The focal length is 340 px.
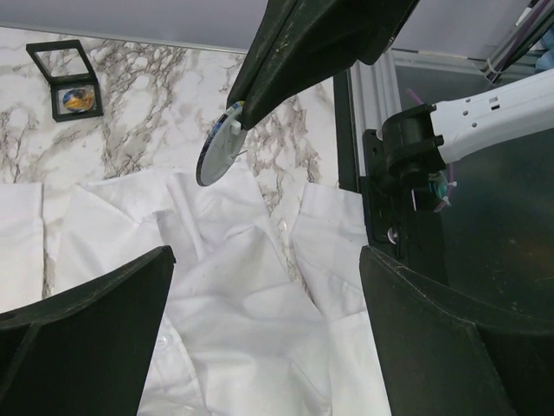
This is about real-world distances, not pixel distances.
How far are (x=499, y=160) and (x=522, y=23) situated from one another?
23.9cm

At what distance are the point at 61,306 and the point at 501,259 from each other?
59.4cm

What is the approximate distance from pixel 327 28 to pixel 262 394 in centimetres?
28.5

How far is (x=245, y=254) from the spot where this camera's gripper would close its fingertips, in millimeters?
248

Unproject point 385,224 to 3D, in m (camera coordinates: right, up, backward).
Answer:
(0.161, -0.018, -0.512)

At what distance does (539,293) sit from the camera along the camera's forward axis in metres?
0.507

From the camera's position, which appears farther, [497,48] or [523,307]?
[497,48]

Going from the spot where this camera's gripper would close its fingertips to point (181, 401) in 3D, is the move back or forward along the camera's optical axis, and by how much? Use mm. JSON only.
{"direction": "forward", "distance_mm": 122}

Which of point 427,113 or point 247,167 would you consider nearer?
point 427,113

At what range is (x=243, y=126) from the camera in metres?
0.153

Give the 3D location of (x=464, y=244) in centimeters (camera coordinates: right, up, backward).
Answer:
(28.7, -5.1, -52.3)

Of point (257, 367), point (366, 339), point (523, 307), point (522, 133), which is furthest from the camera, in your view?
point (523, 307)

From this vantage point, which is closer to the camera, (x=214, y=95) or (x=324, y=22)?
(x=324, y=22)

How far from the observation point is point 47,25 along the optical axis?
1.970 ft

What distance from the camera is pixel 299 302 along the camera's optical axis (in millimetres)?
429

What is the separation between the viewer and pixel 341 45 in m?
0.169

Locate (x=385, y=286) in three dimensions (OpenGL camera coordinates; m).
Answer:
(0.037, -0.025, -0.116)

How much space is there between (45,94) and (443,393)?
2.131ft

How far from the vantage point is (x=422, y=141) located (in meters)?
0.406

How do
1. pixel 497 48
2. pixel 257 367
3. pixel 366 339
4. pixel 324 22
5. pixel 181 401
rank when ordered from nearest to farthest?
pixel 324 22 < pixel 181 401 < pixel 257 367 < pixel 366 339 < pixel 497 48

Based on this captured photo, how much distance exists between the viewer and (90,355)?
0.282 ft

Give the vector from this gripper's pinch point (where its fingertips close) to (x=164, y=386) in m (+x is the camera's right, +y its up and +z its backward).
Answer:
(-0.081, -0.114, -0.106)

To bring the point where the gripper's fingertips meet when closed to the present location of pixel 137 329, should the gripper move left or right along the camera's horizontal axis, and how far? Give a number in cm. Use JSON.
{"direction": "left", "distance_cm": 4.1}

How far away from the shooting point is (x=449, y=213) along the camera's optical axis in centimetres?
54.0

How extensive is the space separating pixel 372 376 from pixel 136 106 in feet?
1.728

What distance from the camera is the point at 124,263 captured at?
17.17 inches

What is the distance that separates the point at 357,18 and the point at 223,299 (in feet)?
0.888
